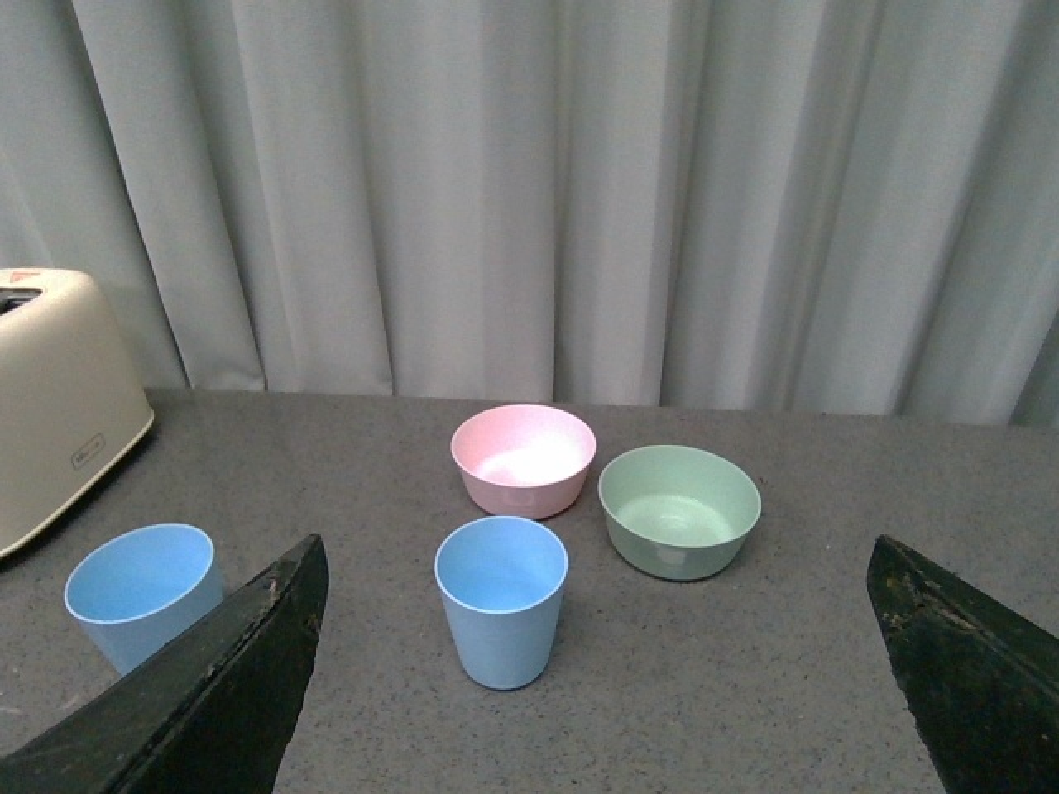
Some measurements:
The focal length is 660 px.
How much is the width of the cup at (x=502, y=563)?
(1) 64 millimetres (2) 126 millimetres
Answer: (1) 64 millimetres
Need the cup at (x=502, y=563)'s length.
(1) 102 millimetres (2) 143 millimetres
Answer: (1) 102 millimetres
